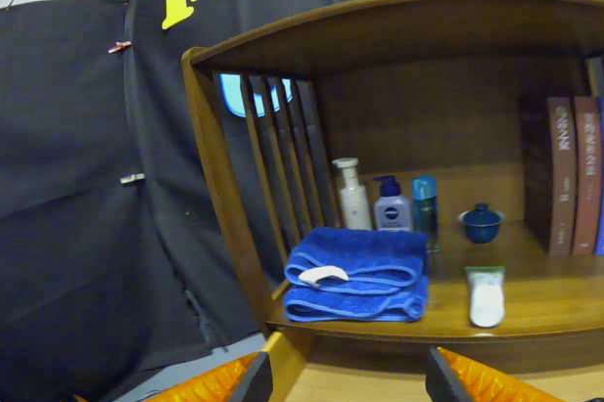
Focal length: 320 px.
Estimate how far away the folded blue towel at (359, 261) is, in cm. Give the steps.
Actual size ≈ 17.0 cm
Endpoints: (287, 257), (424, 265)
Size in the image = √((424 - 287)² + (265 - 257)²) = 137 px
Depth = focal length × actual size / size in the image = 320 × 17.0 / 137 = 39.7 cm
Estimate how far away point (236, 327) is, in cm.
130.7
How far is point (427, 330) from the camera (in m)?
0.338
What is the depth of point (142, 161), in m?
1.040
